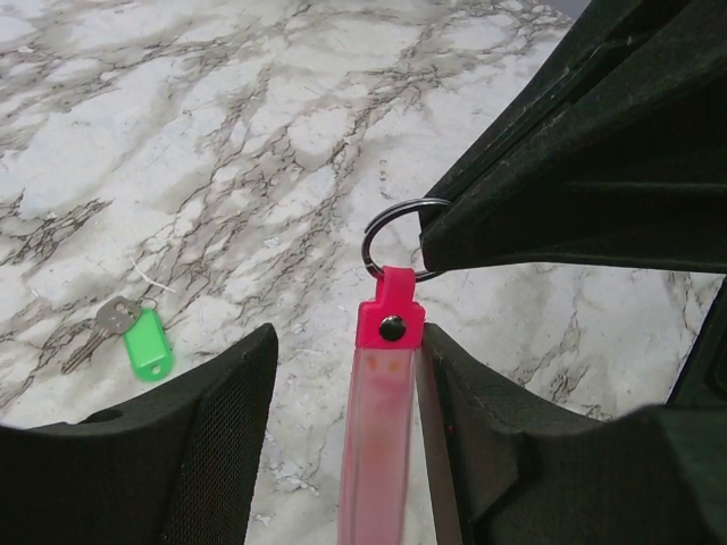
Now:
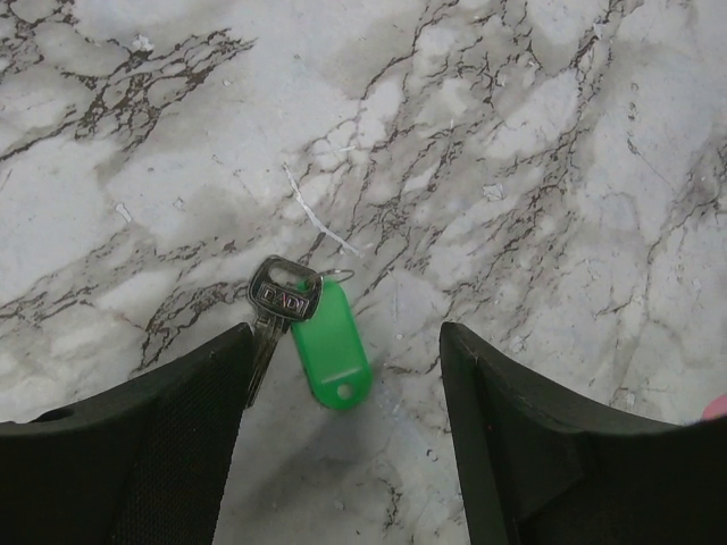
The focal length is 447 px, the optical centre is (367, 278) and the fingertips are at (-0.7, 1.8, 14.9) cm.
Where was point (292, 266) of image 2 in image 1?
[129, 304]
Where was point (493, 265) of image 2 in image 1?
[274, 283]
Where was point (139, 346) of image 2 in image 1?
[37, 358]
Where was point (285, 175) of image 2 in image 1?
[128, 259]
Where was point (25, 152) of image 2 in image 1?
out of view
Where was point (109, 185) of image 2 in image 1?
[28, 281]
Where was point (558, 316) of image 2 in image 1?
[332, 306]
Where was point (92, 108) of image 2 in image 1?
[23, 249]
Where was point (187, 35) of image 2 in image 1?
[75, 206]
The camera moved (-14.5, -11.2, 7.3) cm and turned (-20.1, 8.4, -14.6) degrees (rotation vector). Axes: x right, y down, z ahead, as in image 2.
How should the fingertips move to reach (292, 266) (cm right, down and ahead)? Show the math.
In image 1: (129, 304)
Lens distortion: small
Without the rotation = (129, 304) rotated by (20.1, -8.4, 14.6) degrees = (39, 56)
Parallax in x = 39 − 292 = -253 px
Pixels from centre = 39 − 367 = -328 px
Depth = (focal length × move right − pixels from centre × move ahead) / parallax = (447 × (-14.5) − (-328) × 7.3) / (-253) = (-6481.5 − (-2394.4)) / (-253) = -4087.1 / (-253) = 16.2 cm
Right of the camera = (x − centre x) × depth / focal length = (292 − 367) × 16.2 / 447 = -2.7 cm
Down from the camera = (y − centre y) × depth / focal length = (266 − 278) × 16.2 / 447 = -0.4 cm
Offset = (right, down, depth) − fingertips = (-2.7, -0.4, 16.2) − (-0.7, 1.8, 14.9) = (-2.0, -2.2, 1.3) cm
Is that point where the fingertips would close? no
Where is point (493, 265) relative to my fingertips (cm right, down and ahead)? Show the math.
In image 1: (274, 283)
Lens distortion: small
Without the rotation = (274, 283) rotated by (20.1, -8.4, 14.6) degrees = (217, 82)
Parallax in x = 217 − 493 = -276 px
Pixels from centre = 217 − 367 = -150 px
Depth = (focal length × move right − pixels from centre × move ahead) / parallax = (447 × (-14.5) − (-150) × 7.3) / (-276) = (-6481.5 − (-1095)) / (-276) = -5386.5 / (-276) = 19.5 cm
Right of the camera = (x − centre x) × depth / focal length = (493 − 367) × 19.5 / 447 = 5.5 cm
Down from the camera = (y − centre y) × depth / focal length = (265 − 278) × 19.5 / 447 = -0.6 cm
Offset = (right, down, depth) − fingertips = (5.5, -0.6, 19.5) − (-0.7, 1.8, 14.9) = (6.2, -2.4, 4.6) cm
Is that point where the fingertips would close? no
